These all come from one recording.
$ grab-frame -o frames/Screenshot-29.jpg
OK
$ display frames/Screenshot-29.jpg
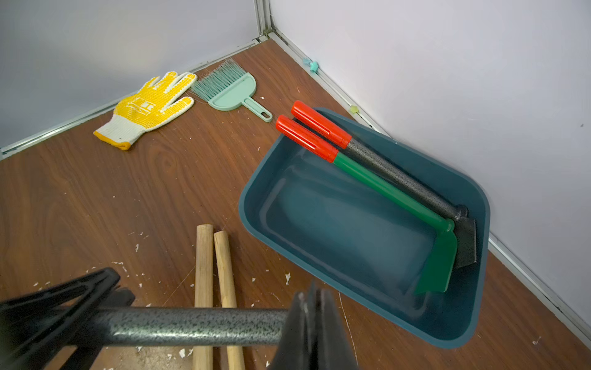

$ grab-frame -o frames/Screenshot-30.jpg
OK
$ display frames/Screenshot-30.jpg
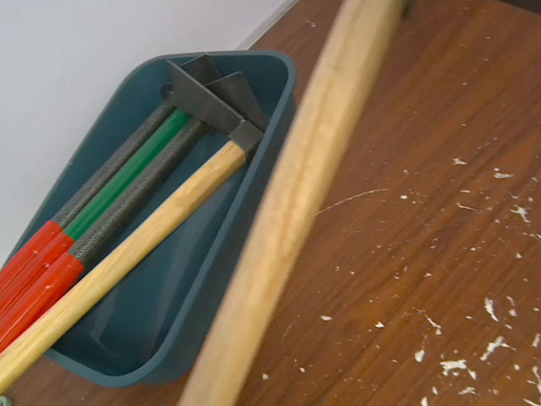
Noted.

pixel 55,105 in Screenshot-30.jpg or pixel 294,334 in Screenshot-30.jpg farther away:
pixel 55,105 in Screenshot-30.jpg
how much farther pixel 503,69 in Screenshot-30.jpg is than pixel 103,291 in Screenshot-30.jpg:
87 millimetres
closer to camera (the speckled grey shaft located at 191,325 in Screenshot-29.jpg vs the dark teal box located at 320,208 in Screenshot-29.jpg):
the speckled grey shaft
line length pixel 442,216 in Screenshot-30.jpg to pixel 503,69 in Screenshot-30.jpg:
171 millimetres
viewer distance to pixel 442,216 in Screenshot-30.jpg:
334 millimetres
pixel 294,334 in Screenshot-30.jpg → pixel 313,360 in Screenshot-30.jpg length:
26 millimetres
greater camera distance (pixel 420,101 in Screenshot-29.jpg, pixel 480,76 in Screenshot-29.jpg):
pixel 420,101 in Screenshot-29.jpg
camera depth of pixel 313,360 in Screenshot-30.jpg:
294 millimetres
